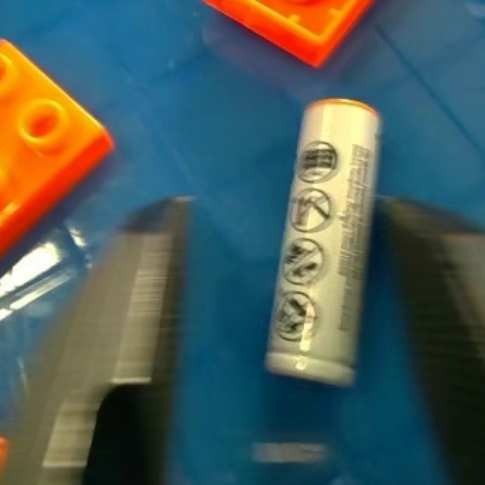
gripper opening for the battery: 1.5 centimeters
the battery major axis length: 5.0 centimeters
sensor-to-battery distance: 9.5 centimeters
